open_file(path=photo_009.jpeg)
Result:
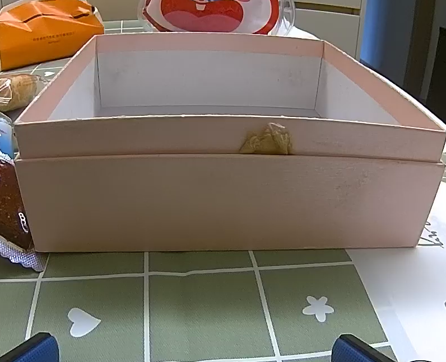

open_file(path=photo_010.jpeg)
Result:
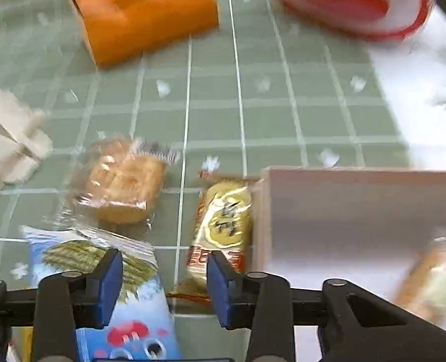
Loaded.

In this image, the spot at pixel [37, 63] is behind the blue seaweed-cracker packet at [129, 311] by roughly 20.6 cm.
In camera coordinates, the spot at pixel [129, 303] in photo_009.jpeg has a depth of 16.9 cm.
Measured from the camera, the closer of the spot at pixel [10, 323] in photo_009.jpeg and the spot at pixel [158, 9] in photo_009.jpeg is the spot at pixel [10, 323] in photo_009.jpeg.
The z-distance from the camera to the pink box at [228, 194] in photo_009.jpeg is 18.6 cm.
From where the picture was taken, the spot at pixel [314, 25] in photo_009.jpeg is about 140.4 cm away.
